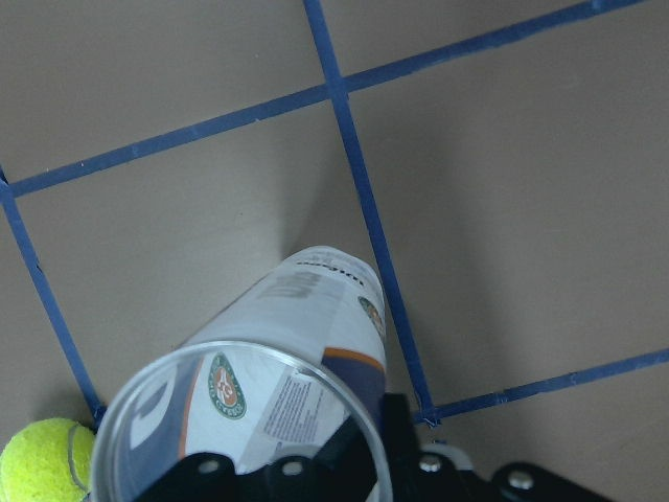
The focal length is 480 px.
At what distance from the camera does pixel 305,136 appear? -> 0.316m or so.
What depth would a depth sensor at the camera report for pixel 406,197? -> Approximately 0.322m.
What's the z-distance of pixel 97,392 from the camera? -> The camera is 0.361m from pixel 97,392.
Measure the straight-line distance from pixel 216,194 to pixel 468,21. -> Around 0.195m.
